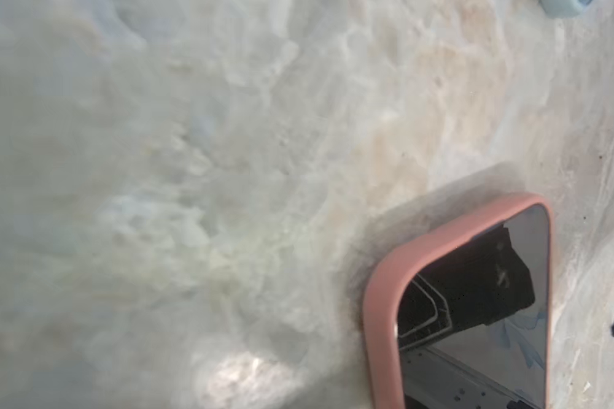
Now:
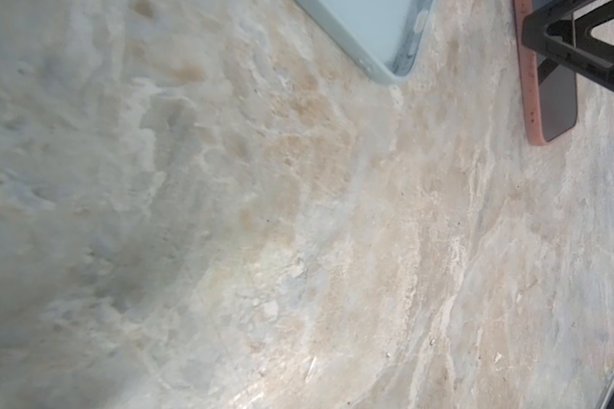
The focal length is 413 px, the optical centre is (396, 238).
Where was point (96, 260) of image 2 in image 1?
[190, 149]
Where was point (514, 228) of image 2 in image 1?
out of view
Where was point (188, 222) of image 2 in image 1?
[313, 128]
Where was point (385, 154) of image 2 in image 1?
[535, 107]
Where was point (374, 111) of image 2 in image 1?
[534, 48]
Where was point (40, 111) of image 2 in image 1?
out of view
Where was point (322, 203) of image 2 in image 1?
[463, 150]
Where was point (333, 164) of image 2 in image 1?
[483, 103]
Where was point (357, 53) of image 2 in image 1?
out of view
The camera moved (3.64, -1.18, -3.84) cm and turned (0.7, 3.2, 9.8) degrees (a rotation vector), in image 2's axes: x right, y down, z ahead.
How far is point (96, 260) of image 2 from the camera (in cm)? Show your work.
In image 1: (190, 149)
Lens distortion: small
Without the rotation = (190, 149) rotated by (-0.7, -3.2, -9.8) degrees = (149, 191)
Shift in y = 191 - 260 = -69 px
Pixels from centre = 191 - 238 = -47 px
Depth = (focal length * move down - pixels from centre * move ahead) / shift = (413 * (-1.18) - (-47) * (-3.84)) / (-69) = (-487.34 - 180.48) / (-69) = -667.82 / (-69) = 9.7 cm
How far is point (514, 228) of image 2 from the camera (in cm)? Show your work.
In image 1: out of view, so can't triangulate
Estimated depth: about 27.5 cm
